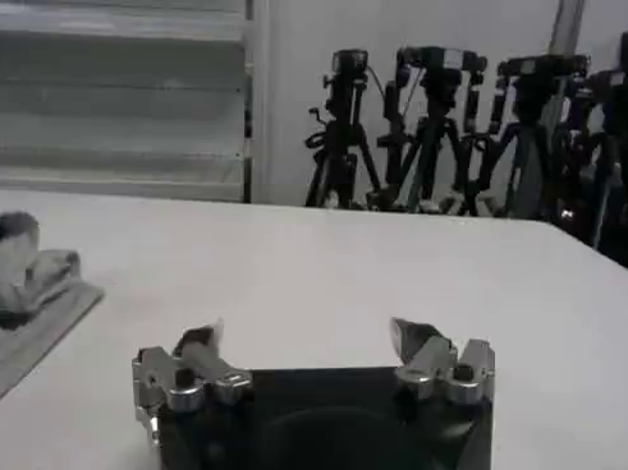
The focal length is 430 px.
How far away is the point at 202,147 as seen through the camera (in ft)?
4.46

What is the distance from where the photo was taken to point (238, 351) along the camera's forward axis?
1.023 feet

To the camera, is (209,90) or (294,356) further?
(209,90)

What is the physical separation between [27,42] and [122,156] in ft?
1.38

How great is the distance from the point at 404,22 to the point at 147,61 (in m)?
0.87

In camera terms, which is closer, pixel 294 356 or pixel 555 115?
pixel 294 356

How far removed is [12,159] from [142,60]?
1.569 feet

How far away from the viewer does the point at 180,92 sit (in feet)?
4.28

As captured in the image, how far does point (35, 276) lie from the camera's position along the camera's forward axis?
1.143 feet

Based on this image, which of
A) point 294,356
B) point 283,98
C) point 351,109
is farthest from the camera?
point 283,98

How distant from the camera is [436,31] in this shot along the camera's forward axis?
1.50 metres

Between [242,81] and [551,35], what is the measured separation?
3.731ft

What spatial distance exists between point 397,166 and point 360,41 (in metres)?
0.56

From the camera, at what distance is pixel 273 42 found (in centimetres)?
141.9

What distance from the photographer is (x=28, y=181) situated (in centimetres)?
99.3

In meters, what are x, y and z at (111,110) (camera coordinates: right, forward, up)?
(-0.634, 1.307, 0.390)

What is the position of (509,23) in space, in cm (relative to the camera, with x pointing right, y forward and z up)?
(69.2, 152.5, 74.8)

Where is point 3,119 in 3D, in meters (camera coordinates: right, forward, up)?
(-0.977, 1.293, 0.363)

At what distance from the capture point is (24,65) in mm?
1251

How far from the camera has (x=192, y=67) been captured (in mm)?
1285

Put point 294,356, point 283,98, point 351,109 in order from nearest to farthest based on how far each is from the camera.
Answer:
1. point 294,356
2. point 351,109
3. point 283,98

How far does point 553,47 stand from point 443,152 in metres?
0.70
